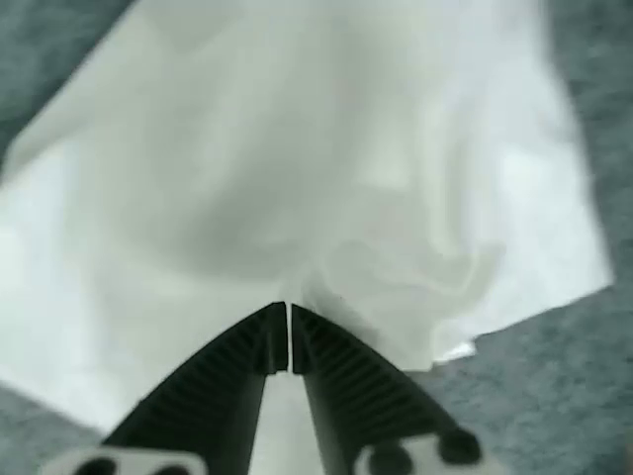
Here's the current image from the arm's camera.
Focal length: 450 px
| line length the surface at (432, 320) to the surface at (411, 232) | 3.5 centimeters |
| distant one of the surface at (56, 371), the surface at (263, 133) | the surface at (56, 371) |
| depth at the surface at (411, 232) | 14.9 centimeters |
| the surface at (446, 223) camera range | 14.8 centimeters |
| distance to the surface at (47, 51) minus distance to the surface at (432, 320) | -3.8 centimeters |
